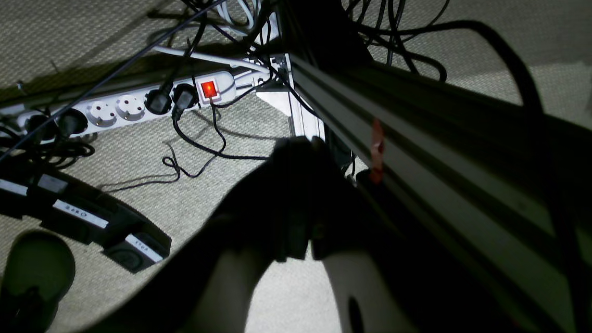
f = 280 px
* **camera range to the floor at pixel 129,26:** 46.9 cm
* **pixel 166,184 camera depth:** 66.1 cm
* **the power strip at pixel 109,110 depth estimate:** 47.7 cm
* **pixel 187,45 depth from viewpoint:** 48.2 cm
